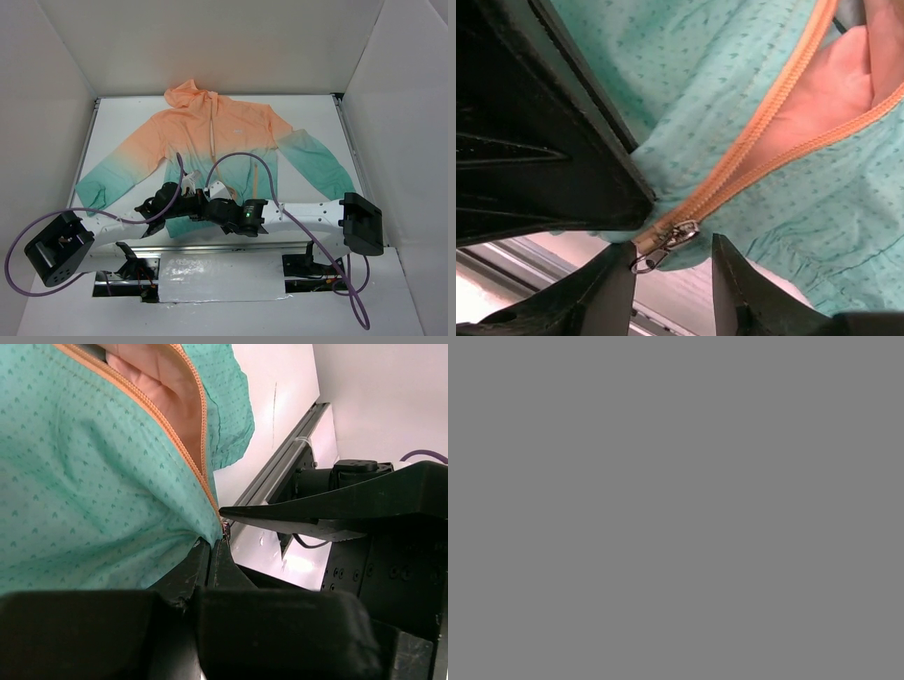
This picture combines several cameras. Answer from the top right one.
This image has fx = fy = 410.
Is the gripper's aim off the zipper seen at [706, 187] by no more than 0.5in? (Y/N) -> N
